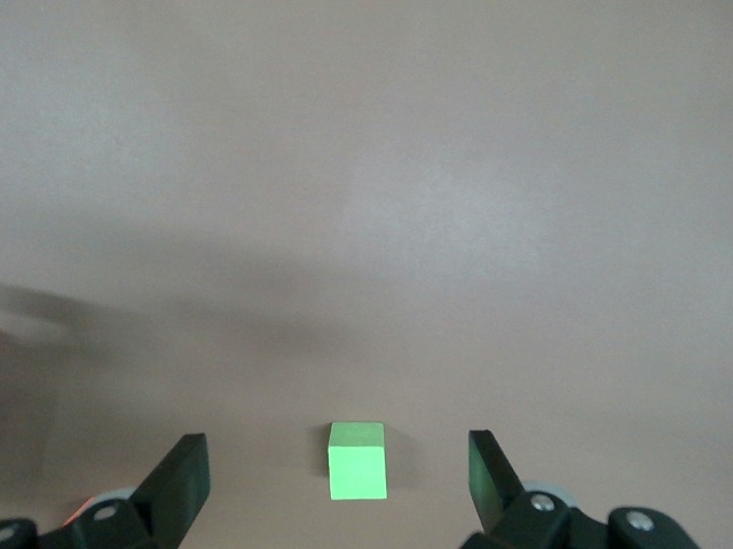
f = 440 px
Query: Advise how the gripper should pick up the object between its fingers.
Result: Center it, then close gently on opposite sides.
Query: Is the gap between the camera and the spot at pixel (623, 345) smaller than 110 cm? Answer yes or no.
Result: yes
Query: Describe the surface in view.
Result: It is a plain, smooth greyish-beige surface with soft reflections and shadows.
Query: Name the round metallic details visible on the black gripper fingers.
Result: Silver screw or bolt heads.
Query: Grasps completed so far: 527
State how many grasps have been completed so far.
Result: 527 grasps
